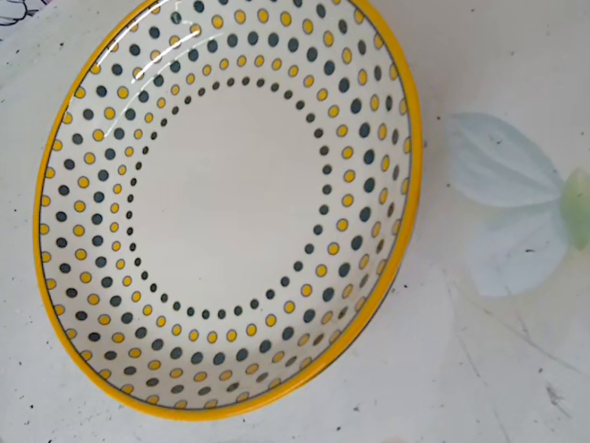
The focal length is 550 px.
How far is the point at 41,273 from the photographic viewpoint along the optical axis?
27.4cm

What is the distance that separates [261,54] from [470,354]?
0.168 metres

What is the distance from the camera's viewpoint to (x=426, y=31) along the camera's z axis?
0.294m

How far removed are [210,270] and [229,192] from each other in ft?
0.126

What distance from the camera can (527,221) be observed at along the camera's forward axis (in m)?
0.257

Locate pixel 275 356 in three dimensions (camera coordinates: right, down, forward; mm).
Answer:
(-10, 56, 236)

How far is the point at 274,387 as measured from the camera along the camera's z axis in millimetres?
216

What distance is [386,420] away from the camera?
256mm

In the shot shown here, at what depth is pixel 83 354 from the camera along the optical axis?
0.254 m

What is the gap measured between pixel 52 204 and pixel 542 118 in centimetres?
24.8

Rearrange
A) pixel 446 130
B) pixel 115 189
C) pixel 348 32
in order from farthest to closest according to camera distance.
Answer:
1. pixel 115 189
2. pixel 446 130
3. pixel 348 32

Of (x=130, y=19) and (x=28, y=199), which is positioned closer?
(x=130, y=19)

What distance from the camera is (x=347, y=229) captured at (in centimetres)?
24.8

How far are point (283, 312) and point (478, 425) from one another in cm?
9.4

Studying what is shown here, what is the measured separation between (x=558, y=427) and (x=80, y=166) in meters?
0.262

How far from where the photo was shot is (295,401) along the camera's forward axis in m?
0.272

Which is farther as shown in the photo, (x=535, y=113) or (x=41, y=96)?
(x=41, y=96)

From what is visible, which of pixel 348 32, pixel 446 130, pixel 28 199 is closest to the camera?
pixel 348 32

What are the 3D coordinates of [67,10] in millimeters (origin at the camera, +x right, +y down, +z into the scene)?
(-171, -145, 395)

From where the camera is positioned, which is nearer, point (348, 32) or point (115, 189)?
point (348, 32)

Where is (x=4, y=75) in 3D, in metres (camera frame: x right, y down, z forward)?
(-0.229, -0.106, 0.406)

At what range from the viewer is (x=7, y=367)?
1.115 ft

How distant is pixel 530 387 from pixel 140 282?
188 millimetres
